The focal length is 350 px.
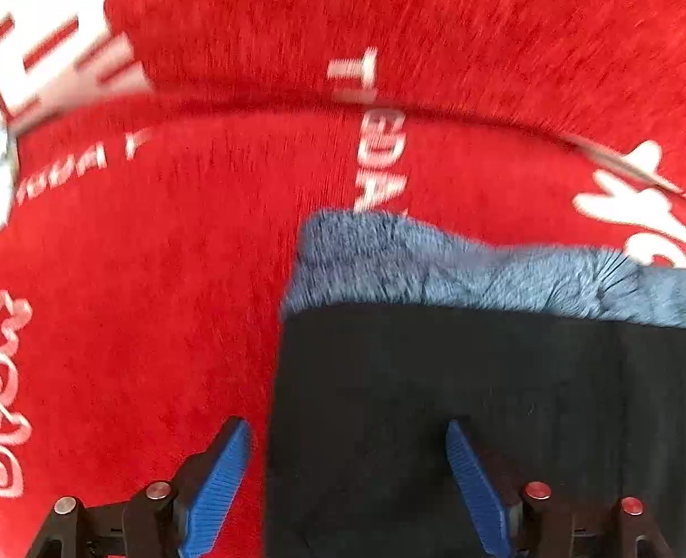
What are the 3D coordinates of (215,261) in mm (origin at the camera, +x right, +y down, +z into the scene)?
(-79, -12, 205)

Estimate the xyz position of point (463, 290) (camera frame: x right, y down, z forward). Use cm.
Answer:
(4.2, 0.3, 11.4)

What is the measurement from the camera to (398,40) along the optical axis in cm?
18.5

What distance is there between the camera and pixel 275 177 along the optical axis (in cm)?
22.7

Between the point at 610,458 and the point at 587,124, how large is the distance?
0.788 ft

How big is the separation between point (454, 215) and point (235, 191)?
0.477 feet

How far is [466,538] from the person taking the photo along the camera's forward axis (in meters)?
0.089

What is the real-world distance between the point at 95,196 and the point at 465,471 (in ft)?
0.976

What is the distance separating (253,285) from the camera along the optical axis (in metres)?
0.199

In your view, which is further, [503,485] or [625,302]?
[625,302]

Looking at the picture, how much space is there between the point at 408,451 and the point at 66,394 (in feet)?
0.732

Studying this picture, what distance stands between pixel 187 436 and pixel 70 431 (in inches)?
3.78

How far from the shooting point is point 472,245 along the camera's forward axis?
0.414 feet

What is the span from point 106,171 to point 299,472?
27.1 cm

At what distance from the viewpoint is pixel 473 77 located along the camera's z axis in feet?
0.645

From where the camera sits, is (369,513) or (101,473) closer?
(369,513)

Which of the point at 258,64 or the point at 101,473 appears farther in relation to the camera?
the point at 258,64

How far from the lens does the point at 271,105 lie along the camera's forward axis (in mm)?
251

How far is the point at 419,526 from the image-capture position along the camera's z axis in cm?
9.1

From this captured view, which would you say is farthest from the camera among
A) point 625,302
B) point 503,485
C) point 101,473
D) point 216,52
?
point 216,52

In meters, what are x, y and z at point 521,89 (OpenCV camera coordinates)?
(0.123, -0.139, 0.194)

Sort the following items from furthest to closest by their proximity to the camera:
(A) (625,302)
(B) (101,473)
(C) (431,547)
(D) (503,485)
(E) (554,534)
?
1. (B) (101,473)
2. (A) (625,302)
3. (C) (431,547)
4. (D) (503,485)
5. (E) (554,534)

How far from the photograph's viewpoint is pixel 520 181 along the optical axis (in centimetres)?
22.7
